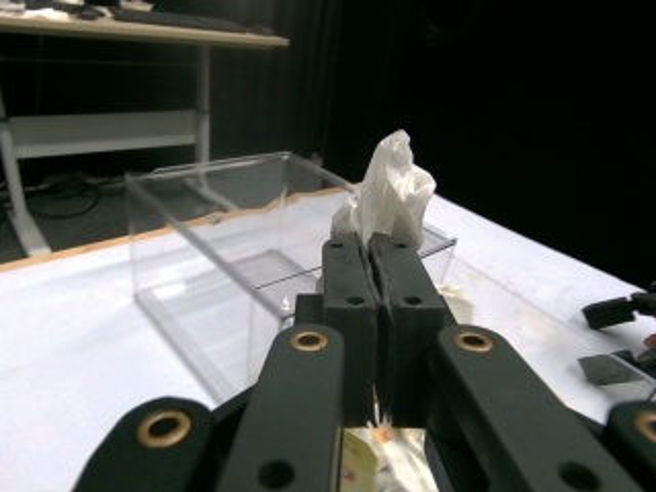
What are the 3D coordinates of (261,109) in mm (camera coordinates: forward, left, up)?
(2289, 344, 703)

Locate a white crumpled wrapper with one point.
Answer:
(390, 191)

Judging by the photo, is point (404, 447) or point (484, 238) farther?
point (484, 238)

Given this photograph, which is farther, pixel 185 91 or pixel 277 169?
pixel 185 91

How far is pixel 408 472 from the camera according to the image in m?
0.21

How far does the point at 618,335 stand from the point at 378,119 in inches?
47.04

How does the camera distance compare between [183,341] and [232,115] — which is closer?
[183,341]

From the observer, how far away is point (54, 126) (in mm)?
1551

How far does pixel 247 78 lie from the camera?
216.5 centimetres

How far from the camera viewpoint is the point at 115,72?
1.72 m

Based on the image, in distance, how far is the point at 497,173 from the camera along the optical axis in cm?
129.6

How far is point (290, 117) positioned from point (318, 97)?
0.21 meters

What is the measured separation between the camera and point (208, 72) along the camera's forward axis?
1817 mm

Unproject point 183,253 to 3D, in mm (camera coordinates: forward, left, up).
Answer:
(278, 91, -4)

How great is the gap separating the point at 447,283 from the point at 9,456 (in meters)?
0.29

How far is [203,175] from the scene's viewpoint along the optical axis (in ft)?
1.17

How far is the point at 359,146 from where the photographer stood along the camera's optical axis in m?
1.60

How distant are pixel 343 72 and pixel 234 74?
831 millimetres
